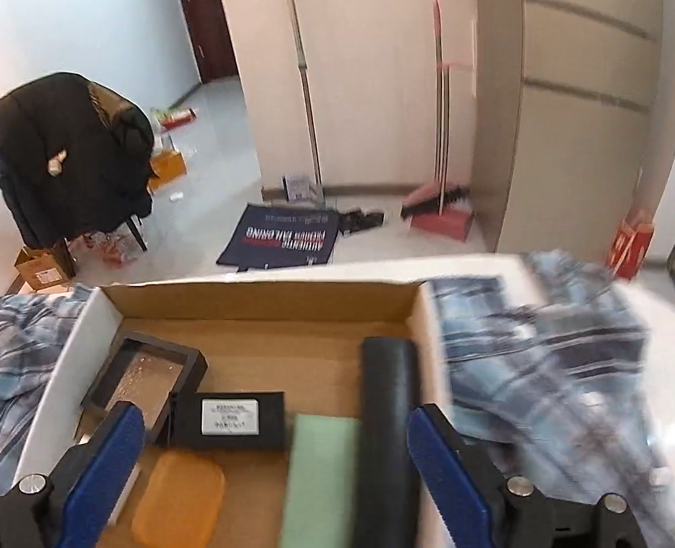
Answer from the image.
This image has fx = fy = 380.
1. Need the closer of the cardboard box at 262,296 and the black tube at 383,466 to the camera.
The black tube
2. I'm wondering how far the cardboard box at 262,296 is from the green block at 316,494. Give it in centimetres.
13 cm
3. What's the distance from my viewpoint to point 67,472? Give it in centimetres.
6 cm
